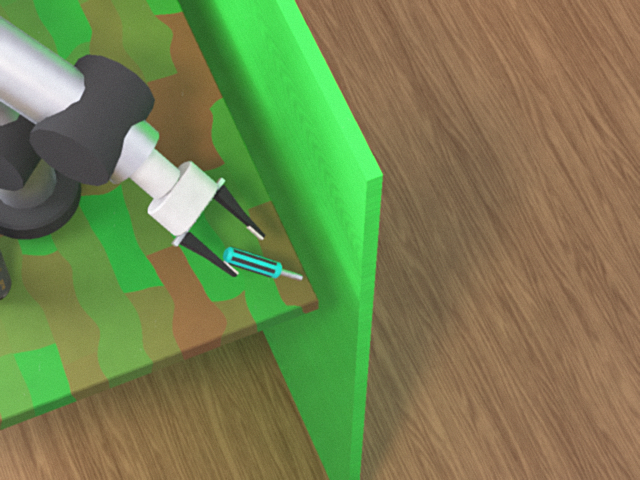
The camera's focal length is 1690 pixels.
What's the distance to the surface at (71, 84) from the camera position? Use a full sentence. The z-distance from the camera to the surface at (71, 84) is 196 centimeters.
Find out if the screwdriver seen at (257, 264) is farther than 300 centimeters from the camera no
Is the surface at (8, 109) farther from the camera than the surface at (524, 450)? no
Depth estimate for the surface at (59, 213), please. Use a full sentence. The camera is separated from the surface at (59, 213) by 221 centimeters.
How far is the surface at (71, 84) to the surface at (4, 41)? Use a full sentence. Measured in 3D, the distance from the surface at (71, 84) to the surface at (4, 41) is 9 centimeters.
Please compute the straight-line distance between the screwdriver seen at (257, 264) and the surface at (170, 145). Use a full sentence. The Euclidean distance from the screwdriver seen at (257, 264) to the surface at (170, 145) measures 28 centimeters.
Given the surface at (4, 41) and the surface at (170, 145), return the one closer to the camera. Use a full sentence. Of the surface at (4, 41) and the surface at (170, 145), the lower depth value goes to the surface at (4, 41).
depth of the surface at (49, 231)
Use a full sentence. The distance between the lens and the surface at (49, 231) is 222 centimeters.
